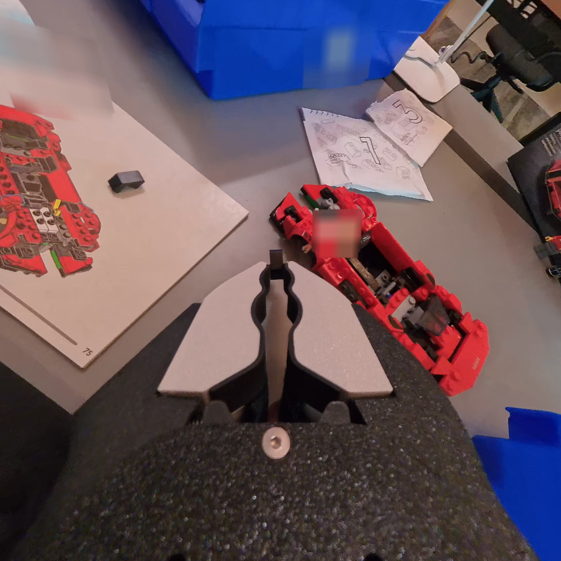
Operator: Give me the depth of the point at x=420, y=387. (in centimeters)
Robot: Somewhere near 6.4cm.
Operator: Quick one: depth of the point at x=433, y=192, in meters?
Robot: I'd estimate 0.259m.
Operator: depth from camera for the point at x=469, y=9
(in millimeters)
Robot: It's 2690mm away.
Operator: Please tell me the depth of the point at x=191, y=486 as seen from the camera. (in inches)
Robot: Its depth is about 1.7in.
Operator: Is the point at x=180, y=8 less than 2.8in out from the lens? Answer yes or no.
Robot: no
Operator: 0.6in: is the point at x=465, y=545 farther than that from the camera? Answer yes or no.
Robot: yes
